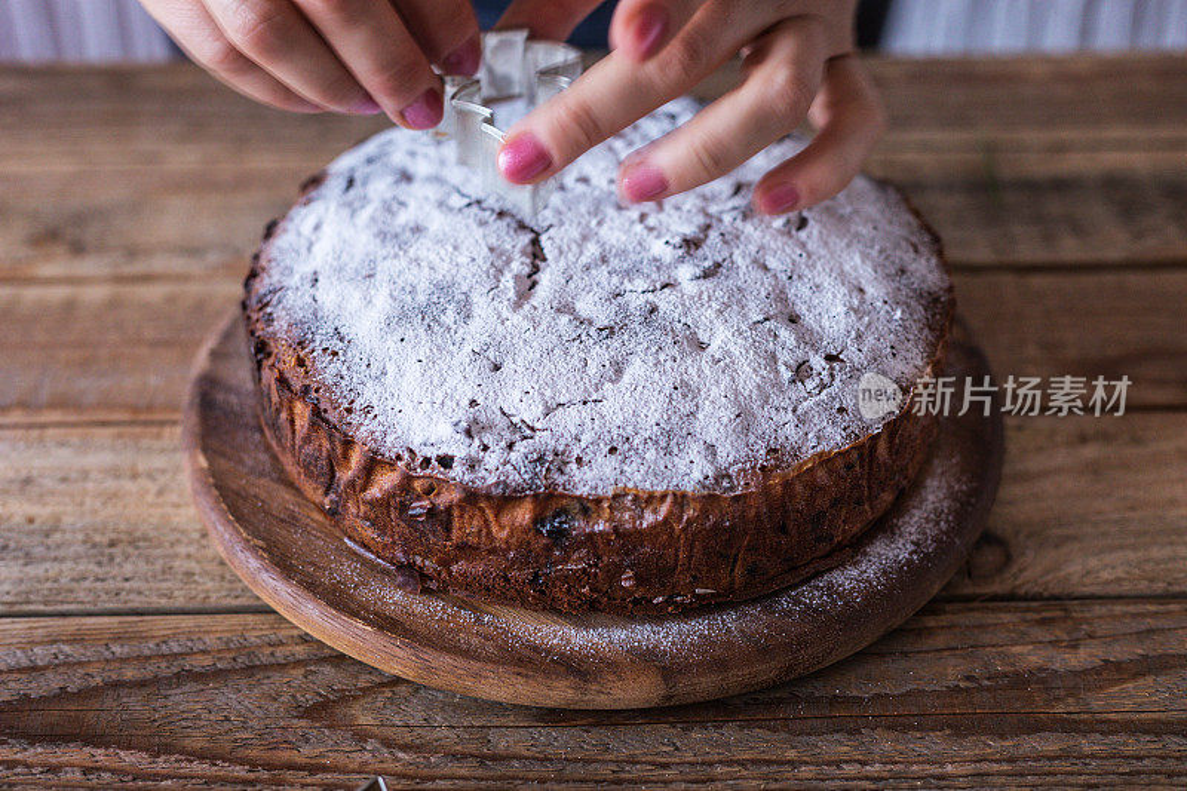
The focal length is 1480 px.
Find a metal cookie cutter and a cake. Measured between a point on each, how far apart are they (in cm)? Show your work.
Metal cookie cutter: pixel (497, 88), depth ≈ 56.6 cm
Cake: pixel (594, 374), depth ≈ 47.0 cm
Offset in the image plane ≈ 11.7 cm
Depth offset = 56.6 − 47.0 = 9.6 cm
Distance = √(offset in the image plane² + depth offset²) = √(11.7² + 9.6²) = 15.1 cm
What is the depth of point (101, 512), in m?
0.537
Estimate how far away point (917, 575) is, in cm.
48.9
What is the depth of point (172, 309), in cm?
63.7
